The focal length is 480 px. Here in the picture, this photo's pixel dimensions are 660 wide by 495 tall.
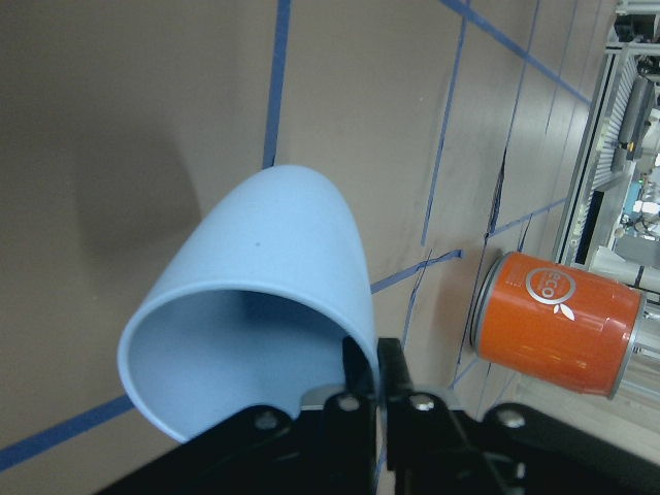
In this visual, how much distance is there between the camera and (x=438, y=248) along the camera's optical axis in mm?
522

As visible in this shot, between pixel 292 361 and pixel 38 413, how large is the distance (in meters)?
0.101

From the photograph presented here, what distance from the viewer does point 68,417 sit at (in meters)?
0.199

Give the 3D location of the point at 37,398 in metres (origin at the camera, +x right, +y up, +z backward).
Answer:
(-0.116, -0.059, -0.185)

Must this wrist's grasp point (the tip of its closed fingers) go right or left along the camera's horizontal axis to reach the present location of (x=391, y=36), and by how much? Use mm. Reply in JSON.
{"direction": "right", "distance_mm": 24}

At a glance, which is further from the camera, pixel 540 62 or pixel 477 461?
pixel 540 62

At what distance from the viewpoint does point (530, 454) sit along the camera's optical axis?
95mm

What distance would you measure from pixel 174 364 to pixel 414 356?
430mm

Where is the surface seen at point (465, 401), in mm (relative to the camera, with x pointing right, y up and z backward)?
(224, -274, -849)

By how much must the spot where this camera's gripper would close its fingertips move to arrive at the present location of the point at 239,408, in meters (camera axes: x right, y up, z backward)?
(-0.046, -0.018, -0.008)

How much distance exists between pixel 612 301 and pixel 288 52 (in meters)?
0.569

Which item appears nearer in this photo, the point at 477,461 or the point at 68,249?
the point at 477,461

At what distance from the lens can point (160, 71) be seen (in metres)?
0.191

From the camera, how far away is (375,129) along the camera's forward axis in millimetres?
343

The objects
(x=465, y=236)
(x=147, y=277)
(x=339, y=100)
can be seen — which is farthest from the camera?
(x=465, y=236)

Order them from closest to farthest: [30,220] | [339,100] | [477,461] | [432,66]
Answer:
[477,461] < [30,220] < [339,100] < [432,66]

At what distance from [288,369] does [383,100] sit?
22.0cm

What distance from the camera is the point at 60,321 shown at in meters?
0.185

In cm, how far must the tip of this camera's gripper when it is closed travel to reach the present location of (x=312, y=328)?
5.1

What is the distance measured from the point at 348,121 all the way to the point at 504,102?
13.53 inches

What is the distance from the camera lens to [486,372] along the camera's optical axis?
92.2 cm

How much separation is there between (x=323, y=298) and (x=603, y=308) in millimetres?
614

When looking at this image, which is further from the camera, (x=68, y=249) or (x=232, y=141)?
(x=232, y=141)

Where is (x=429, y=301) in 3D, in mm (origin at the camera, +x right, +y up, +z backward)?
(103, -63, -544)

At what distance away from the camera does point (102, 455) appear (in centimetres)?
21.9

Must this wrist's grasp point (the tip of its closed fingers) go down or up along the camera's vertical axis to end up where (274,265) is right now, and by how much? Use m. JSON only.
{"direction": "up", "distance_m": 0.033}

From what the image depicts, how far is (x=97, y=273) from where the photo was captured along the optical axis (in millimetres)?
192
